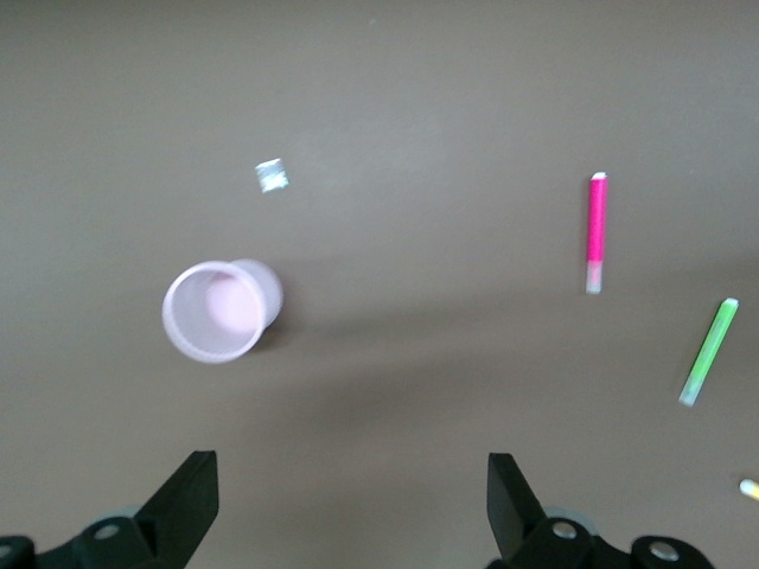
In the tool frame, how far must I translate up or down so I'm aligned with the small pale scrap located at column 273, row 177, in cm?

Up by 15.2 centimeters

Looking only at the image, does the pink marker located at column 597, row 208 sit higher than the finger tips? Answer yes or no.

Yes

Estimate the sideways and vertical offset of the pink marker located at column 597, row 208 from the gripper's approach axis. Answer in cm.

Right by 24.1 centimeters, up by 12.1 centimeters

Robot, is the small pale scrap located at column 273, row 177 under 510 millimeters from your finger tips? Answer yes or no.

Yes

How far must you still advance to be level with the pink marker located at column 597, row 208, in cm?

34.3 centimeters

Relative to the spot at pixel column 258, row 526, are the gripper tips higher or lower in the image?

Higher

